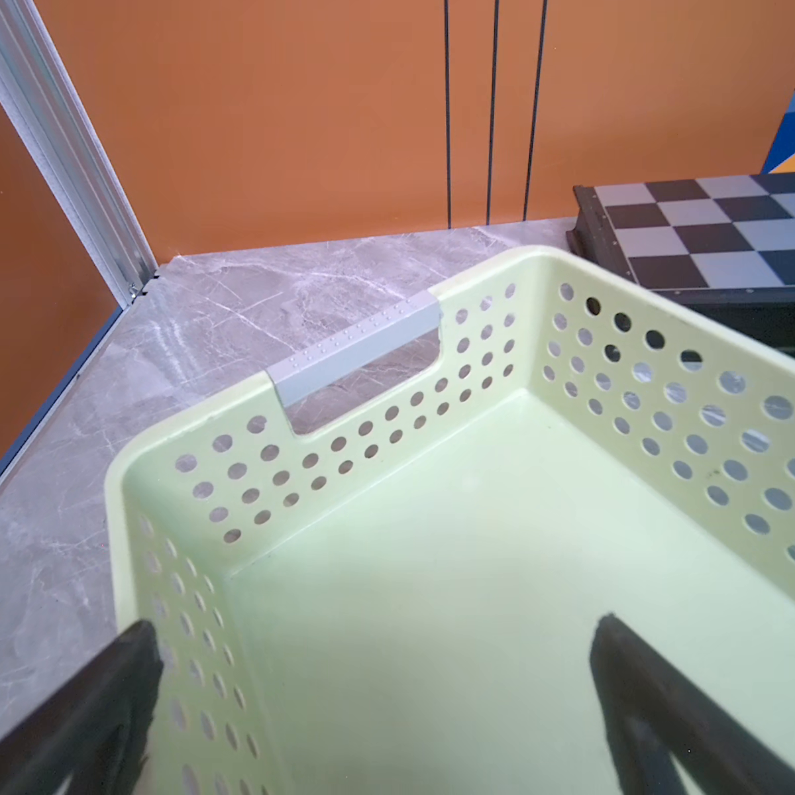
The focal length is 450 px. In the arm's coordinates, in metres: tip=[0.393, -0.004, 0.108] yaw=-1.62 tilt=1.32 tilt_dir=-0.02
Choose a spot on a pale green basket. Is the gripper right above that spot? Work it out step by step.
Pale green basket: pixel (375, 575)
Going straight down, the gripper lands at: (407, 750)
Offset right in the picture ≈ -0.011 m
Offset up in the picture ≈ 0.059 m
Picture right, in the arm's axes = (cos(yaw), sin(yaw)) = (cos(-1.62), sin(-1.62)) = (-0.049, -0.999)
Picture up, in the arm's axes = (-sin(yaw), cos(yaw)) = (0.999, -0.049)
Move = offset right · picture right + offset up · picture up = -0.011 · (-0.049, -0.999) + 0.059 · (0.999, -0.049) = (0.059, 0.008) m
Goal = tip + move = (0.393, -0.004) + (0.059, 0.008) = (0.452, 0.004) m
Length of the move = √(0.059² + 0.008²) = 0.060 m
Lined up (within 0.02 m)? 0.060 ≥ 0.02, so no
